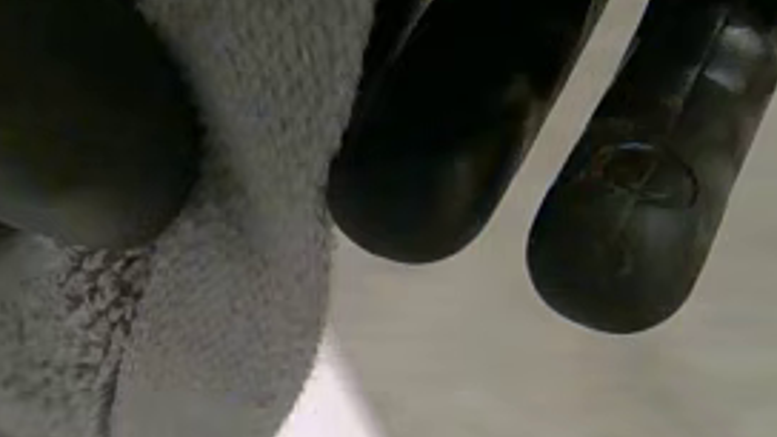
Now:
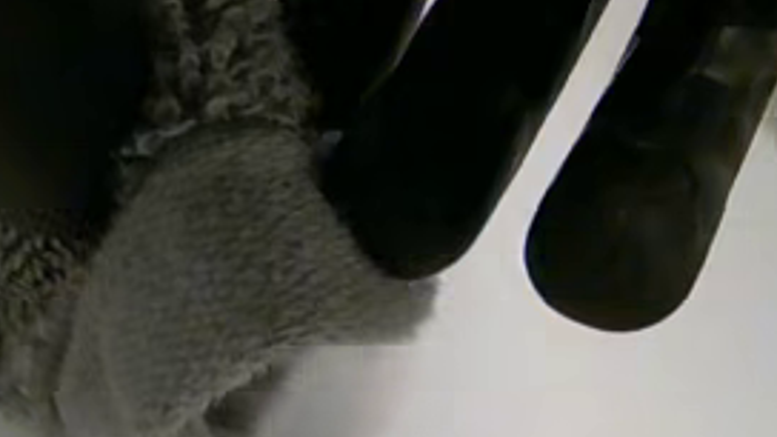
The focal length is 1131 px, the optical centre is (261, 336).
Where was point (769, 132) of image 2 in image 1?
out of view
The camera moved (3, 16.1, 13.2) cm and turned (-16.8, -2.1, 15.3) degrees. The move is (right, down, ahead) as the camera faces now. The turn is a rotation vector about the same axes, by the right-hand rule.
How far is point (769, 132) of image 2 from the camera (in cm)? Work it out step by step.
Same point in image 1: out of view, so can't triangulate
Depth by eye ≈ 54.8 cm
